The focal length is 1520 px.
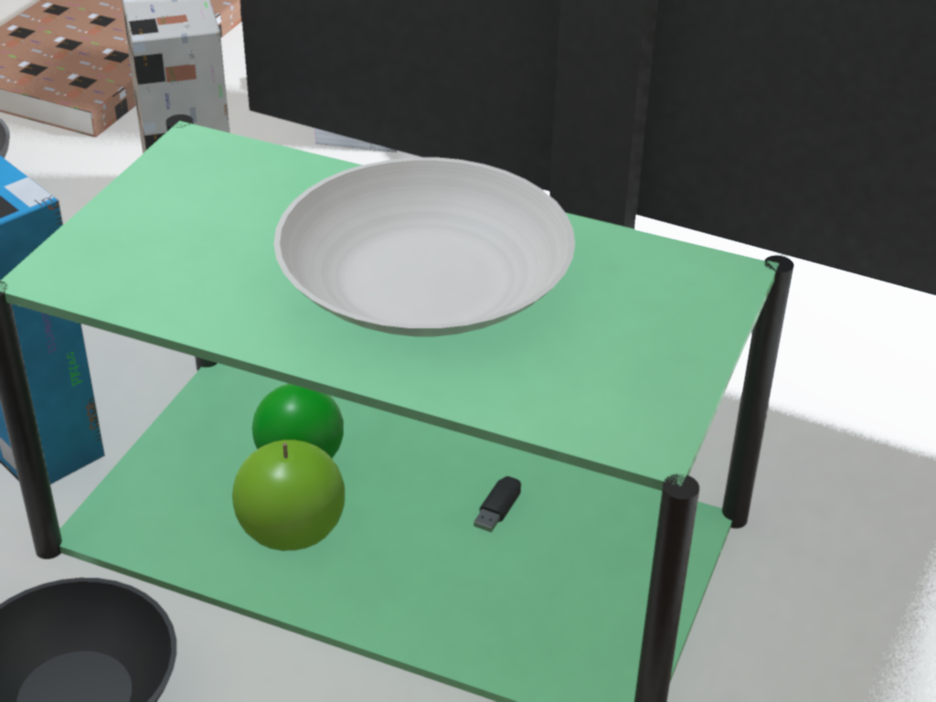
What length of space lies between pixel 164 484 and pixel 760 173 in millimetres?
427

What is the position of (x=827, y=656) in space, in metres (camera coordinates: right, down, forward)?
(0.202, 0.172, 0.853)

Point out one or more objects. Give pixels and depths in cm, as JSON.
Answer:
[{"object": "monitor", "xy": [643, 109], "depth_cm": 98.3}, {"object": "bowl", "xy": [424, 245], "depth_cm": 81.7}]

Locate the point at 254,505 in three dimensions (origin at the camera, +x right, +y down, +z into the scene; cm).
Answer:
(-12.2, 8.8, 86.7)

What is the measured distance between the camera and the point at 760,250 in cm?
116.3

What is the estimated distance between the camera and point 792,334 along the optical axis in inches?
42.64

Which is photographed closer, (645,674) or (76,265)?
(645,674)

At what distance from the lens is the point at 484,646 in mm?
847

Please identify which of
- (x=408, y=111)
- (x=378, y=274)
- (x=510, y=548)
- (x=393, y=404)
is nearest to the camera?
(x=393, y=404)

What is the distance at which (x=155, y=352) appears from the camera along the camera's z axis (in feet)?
3.463

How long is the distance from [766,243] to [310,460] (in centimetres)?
34.5

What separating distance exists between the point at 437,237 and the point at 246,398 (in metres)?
0.246

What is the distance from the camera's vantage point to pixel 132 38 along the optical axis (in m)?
1.046

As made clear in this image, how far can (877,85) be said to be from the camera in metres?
0.912

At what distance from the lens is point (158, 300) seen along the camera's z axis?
30.79 inches

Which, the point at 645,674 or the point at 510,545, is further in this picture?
the point at 510,545

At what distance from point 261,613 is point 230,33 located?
28.70 inches

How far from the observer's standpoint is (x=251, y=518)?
2.854 feet
